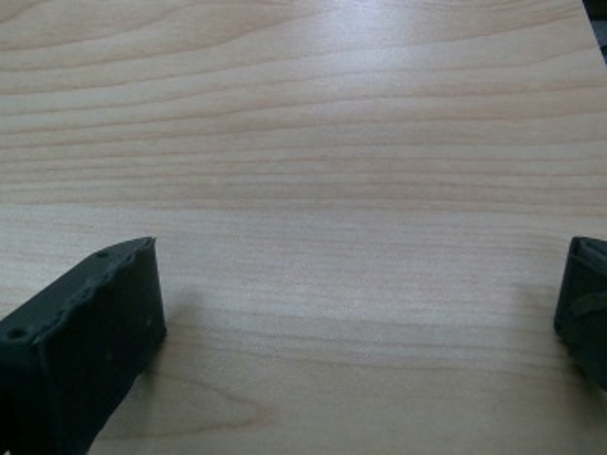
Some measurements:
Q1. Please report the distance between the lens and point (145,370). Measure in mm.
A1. It's 95 millimetres away.

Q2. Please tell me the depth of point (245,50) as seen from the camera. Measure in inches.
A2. Estimated at 5.6 inches.

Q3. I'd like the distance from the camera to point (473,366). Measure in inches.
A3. 3.6 inches, roughly.

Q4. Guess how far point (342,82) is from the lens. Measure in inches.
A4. Depth: 5.2 inches.

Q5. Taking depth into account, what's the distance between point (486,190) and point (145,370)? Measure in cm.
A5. approx 9.8 centimetres

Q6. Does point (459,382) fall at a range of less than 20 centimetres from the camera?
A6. Yes

